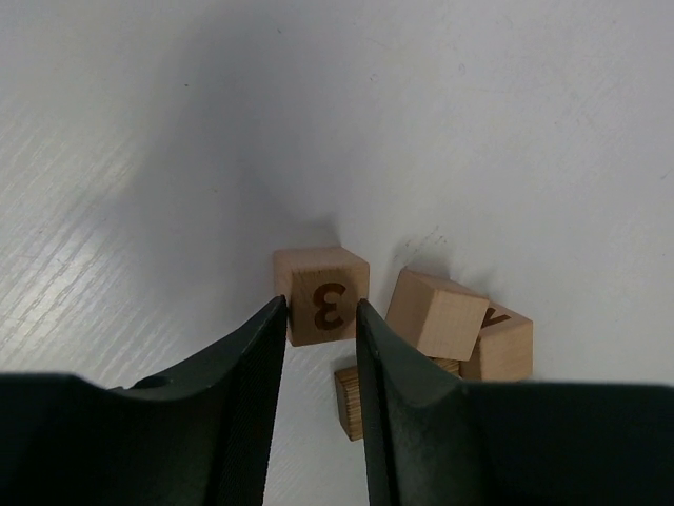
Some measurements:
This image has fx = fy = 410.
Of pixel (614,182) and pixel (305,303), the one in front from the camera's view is pixel (305,303).
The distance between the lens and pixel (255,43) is 14.6 cm.
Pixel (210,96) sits 14.5 cm from the camera.
